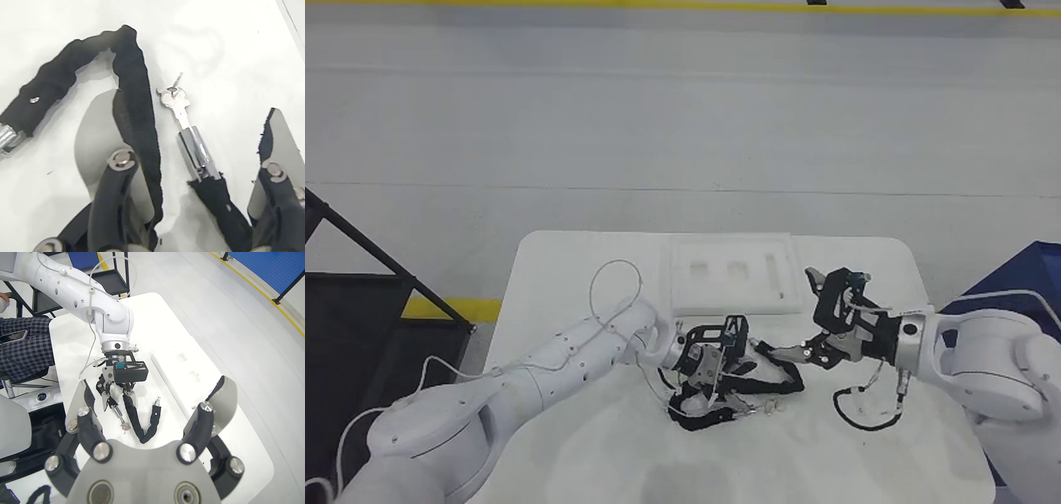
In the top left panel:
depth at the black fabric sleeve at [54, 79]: 8.1 inches
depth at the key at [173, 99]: 8.6 inches
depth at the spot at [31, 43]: 9.1 inches
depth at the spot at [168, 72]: 9.1 inches
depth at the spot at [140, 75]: 8.1 inches
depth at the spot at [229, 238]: 6.8 inches
